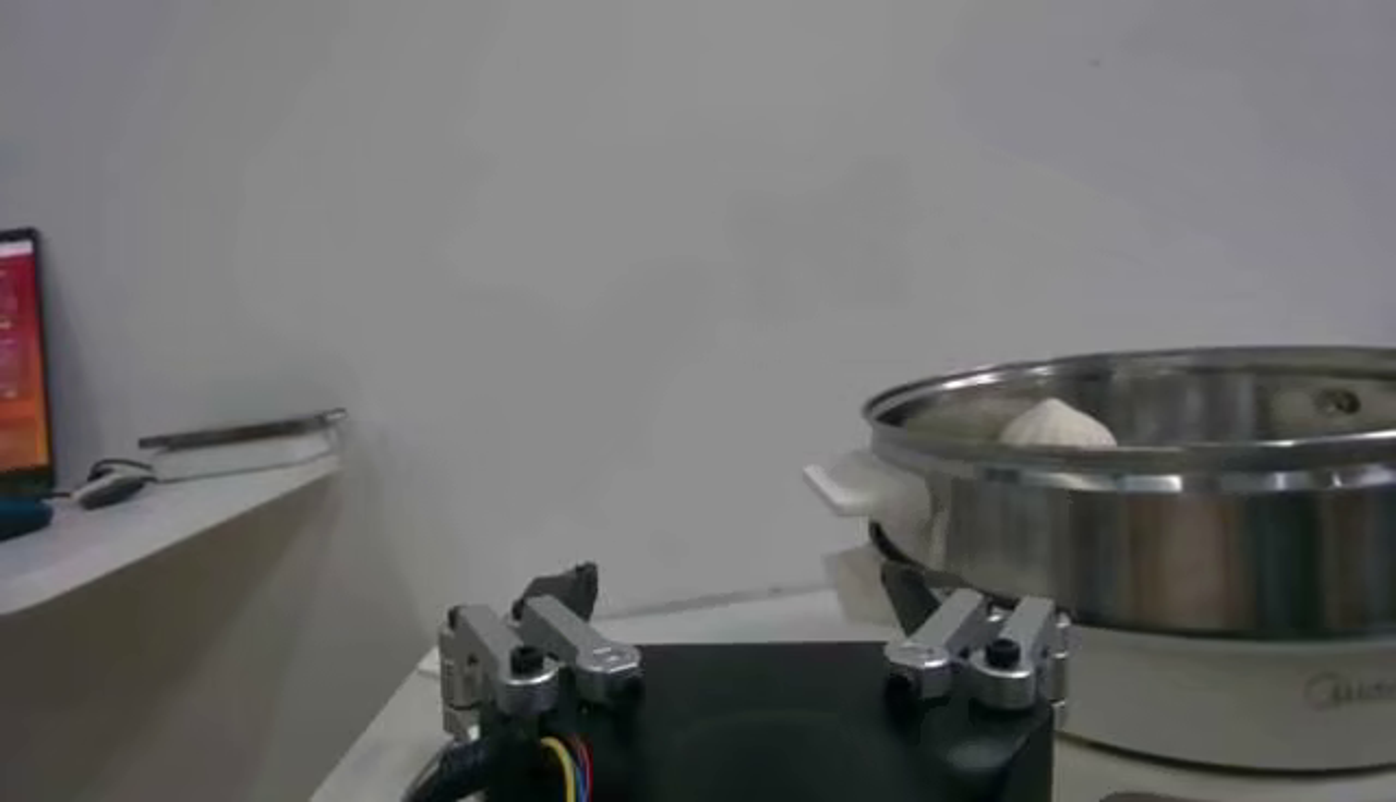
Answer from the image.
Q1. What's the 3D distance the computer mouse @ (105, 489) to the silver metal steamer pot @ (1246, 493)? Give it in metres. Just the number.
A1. 0.739

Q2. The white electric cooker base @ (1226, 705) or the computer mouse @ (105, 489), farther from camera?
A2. computer mouse

